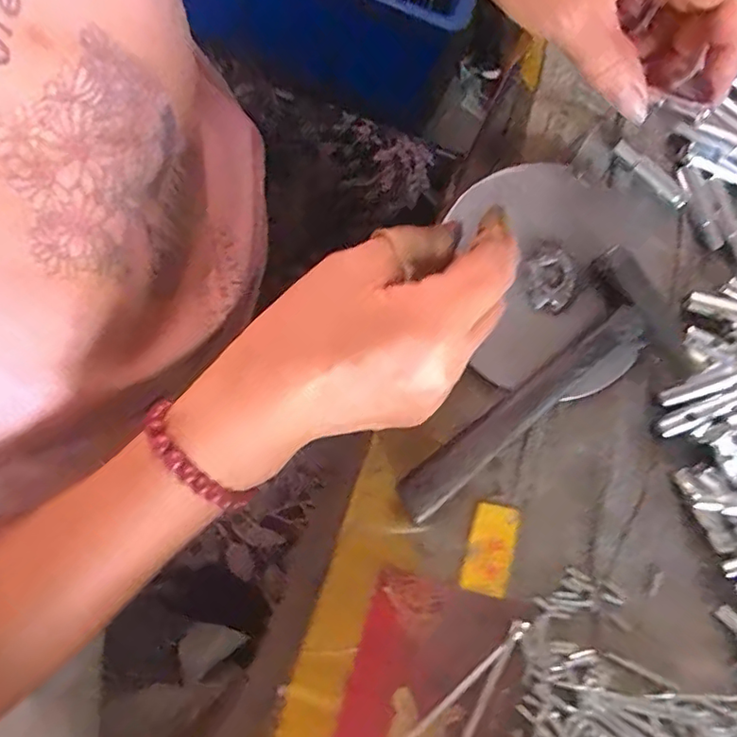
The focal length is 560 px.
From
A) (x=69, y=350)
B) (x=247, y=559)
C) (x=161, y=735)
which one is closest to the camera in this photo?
(x=69, y=350)

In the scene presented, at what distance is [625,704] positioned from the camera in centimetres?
29.3

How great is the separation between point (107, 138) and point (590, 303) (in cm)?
25.1

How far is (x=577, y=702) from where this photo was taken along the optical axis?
0.951 feet

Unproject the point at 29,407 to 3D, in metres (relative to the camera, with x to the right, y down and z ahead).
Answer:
(-0.144, 0.017, 0.239)

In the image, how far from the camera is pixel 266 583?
1.255 ft

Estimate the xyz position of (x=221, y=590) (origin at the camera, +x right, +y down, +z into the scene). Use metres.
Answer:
(-0.102, 0.154, 0.389)

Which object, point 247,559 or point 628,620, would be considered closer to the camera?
point 628,620

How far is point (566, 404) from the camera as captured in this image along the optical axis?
11.90 inches

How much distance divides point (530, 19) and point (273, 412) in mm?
220

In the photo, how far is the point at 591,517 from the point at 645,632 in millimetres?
69

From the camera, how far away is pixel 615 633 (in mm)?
301

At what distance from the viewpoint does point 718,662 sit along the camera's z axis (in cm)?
30.7

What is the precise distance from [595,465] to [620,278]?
0.102 meters

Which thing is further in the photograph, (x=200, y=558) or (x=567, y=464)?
(x=200, y=558)

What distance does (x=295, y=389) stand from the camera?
224 millimetres

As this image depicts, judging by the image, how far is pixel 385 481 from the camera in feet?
0.937

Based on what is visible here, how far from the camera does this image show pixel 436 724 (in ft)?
0.917

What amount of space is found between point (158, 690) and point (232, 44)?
29.06 inches

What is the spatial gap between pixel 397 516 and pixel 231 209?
227 mm

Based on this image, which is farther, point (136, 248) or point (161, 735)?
point (161, 735)

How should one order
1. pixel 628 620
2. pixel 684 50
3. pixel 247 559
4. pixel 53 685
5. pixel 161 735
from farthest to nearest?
1. pixel 161 735
2. pixel 53 685
3. pixel 247 559
4. pixel 628 620
5. pixel 684 50

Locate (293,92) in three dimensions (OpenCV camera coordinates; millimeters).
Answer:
(-64, -234, 475)
